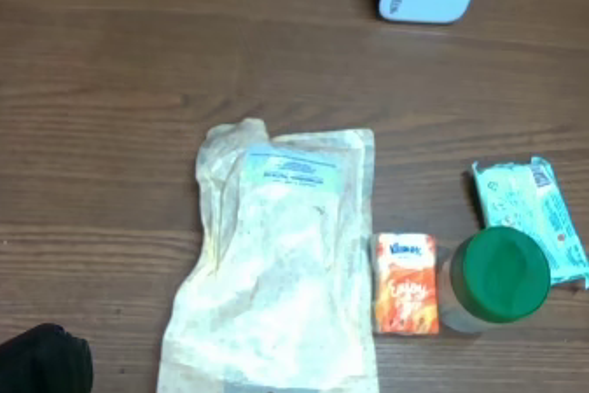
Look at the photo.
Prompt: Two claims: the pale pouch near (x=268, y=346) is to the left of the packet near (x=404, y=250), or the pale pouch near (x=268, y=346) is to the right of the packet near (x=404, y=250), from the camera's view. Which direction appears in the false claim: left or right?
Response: right

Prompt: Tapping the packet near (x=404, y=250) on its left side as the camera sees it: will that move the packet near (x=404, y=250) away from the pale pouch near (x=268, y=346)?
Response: yes

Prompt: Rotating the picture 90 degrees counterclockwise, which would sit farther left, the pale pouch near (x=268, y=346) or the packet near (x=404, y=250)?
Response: the packet

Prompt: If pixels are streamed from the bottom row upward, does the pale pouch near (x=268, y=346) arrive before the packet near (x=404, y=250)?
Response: yes

